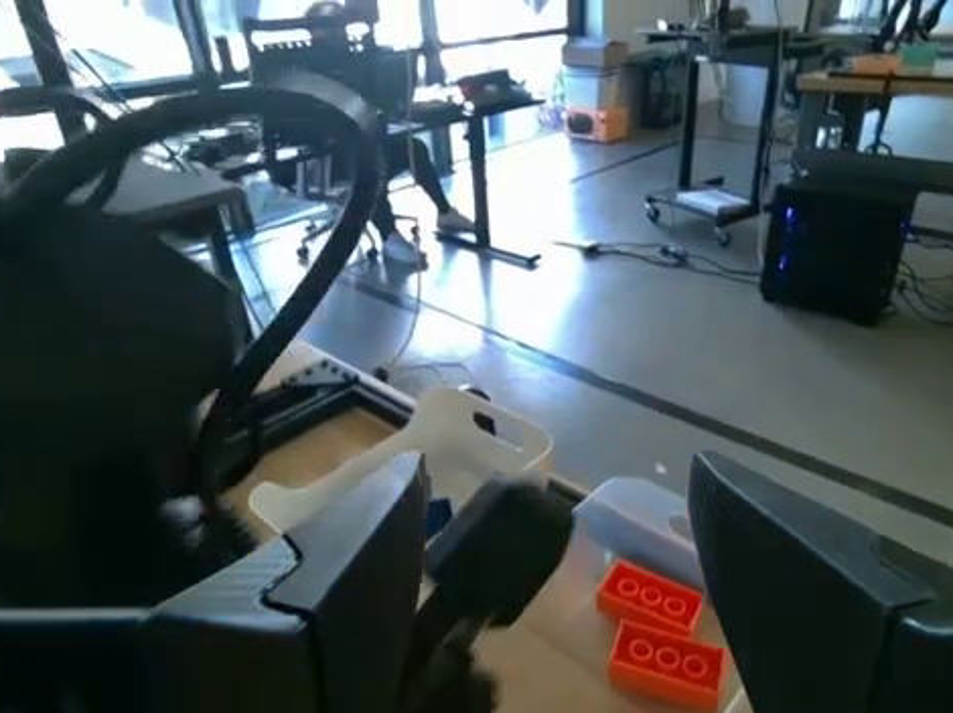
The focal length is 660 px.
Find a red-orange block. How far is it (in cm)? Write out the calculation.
Pixel: (668, 667)
Edges: (612, 650), (719, 682)
Size in pixels = √((719 − 612)² + (682 − 650)²) = 112 px
Physical size ≈ 6.5 cm
Depth = focal length × physical size ÷ size in pixels = 660 × 6.5 ÷ 112 = 38.3 cm
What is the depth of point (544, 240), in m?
3.691
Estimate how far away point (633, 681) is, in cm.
39.7
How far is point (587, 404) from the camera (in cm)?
228.1
